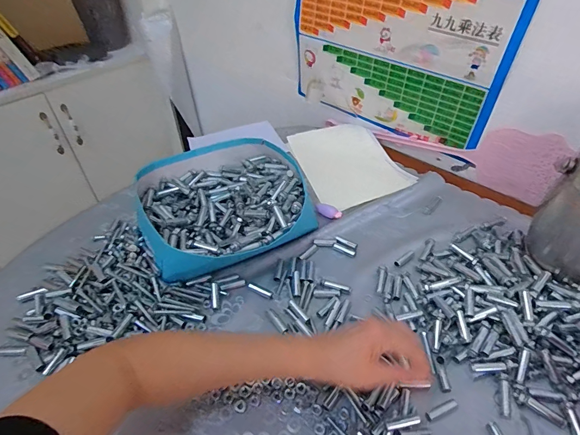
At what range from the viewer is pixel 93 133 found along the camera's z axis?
3.829ft

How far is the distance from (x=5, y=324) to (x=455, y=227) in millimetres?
717

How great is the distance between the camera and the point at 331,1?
2.441 feet

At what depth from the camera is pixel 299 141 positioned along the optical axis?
33.50 inches

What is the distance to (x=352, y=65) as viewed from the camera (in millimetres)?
786

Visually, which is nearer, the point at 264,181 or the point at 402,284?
the point at 402,284

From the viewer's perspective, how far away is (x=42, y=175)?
117.6cm

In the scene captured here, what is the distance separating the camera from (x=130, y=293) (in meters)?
0.525

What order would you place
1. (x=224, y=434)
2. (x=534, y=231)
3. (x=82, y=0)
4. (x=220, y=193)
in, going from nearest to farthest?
1. (x=224, y=434)
2. (x=534, y=231)
3. (x=220, y=193)
4. (x=82, y=0)

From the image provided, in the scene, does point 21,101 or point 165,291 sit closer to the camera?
point 165,291

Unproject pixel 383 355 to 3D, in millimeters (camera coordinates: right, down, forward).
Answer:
(92, 137, 355)

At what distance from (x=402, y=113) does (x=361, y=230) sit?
31.3 cm

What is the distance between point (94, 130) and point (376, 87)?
907 mm

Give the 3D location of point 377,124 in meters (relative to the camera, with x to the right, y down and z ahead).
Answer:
(0.206, -0.219, 0.842)

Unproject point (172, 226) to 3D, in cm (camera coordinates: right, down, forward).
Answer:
(-19.1, 1.5, 58.4)

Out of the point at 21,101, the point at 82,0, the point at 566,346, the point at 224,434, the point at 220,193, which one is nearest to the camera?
the point at 224,434

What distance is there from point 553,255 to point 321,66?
60.6 centimetres

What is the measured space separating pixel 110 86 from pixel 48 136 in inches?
9.32

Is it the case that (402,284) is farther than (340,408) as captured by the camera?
Yes

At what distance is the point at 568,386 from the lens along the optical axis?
43.3 cm

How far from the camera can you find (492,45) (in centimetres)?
59.4

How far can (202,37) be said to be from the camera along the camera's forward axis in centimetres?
118.9

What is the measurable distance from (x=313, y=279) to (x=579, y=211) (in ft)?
1.222
